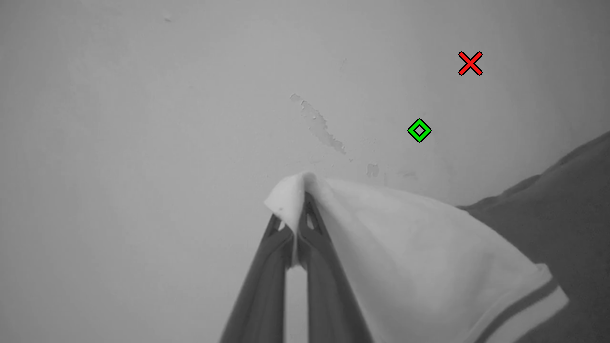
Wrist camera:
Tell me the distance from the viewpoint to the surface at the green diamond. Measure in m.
~0.294 m
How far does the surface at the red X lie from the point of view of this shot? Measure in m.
~0.305 m
